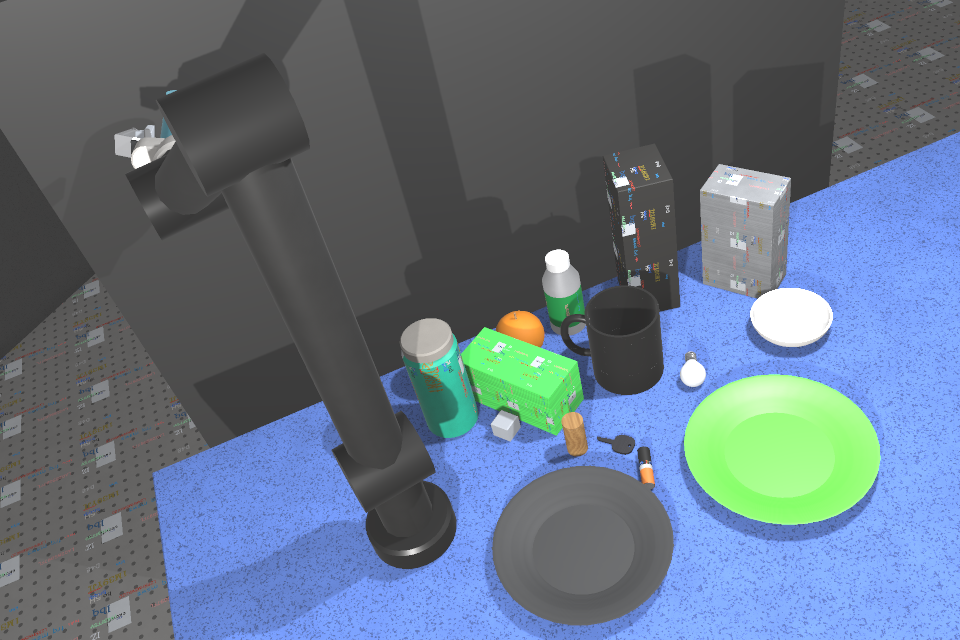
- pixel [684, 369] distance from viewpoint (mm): 1077
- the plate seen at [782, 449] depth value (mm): 998
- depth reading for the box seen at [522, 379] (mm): 1057
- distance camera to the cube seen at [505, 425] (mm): 1073
